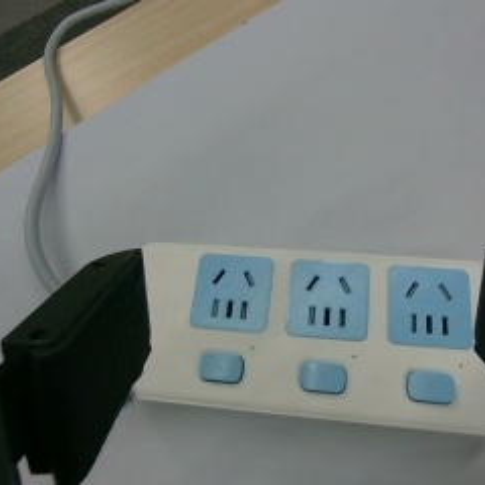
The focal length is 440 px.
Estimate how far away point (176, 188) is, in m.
0.253
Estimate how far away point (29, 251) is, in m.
0.221
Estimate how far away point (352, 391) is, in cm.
17.4
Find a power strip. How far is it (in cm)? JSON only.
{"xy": [324, 336], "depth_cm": 18.3}
